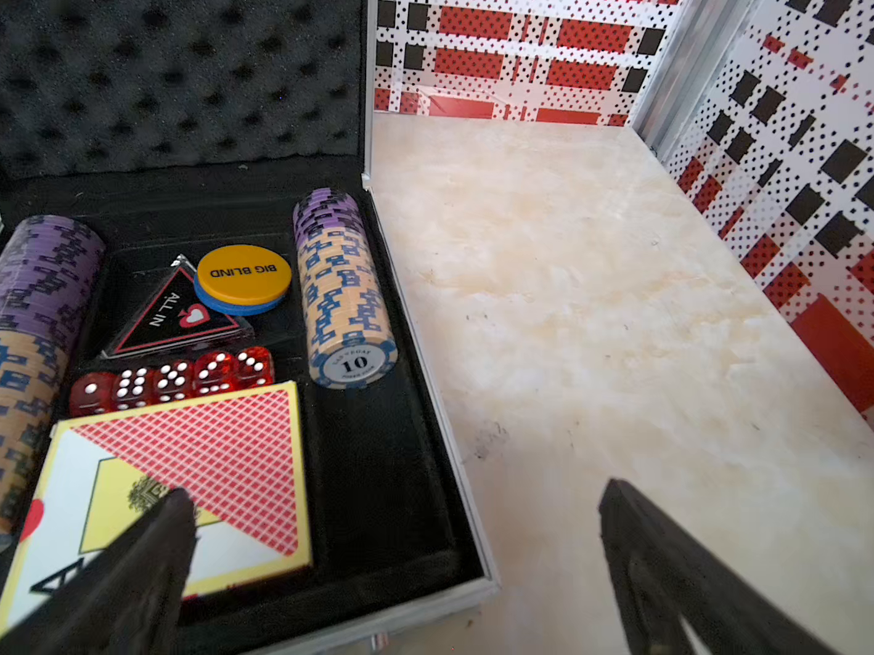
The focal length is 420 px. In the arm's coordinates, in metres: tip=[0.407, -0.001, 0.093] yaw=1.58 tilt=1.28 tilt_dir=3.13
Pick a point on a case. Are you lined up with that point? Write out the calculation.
Case: at (132, 65)
Spot straight below the gripper: (373, 583)
Gap right in the picture ≈ -0.128 m
Gap up in the picture ≈ 0.180 m
Picture right, in the arm's axes = (cos(yaw), sin(yaw)) = (cos(1.58), sin(1.58)) = (-0.009, 1.000)
Picture up, in the arm's axes = (-sin(yaw), cos(yaw)) = (-1.000, -0.009)
Move = gap right × picture right + gap up × picture up = -0.128 × (-0.009, 1.000) + 0.180 × (-1.000, -0.009) = (-0.179, -0.130) m
Target = tip + move = (0.407, -0.001) + (-0.179, -0.130) = (0.228, -0.131) m
Distance to move = √((-0.179)² + (-0.130)²) = 0.221 m
Lined up (within 0.02 m)? 0.221 ≥ 0.02, so no
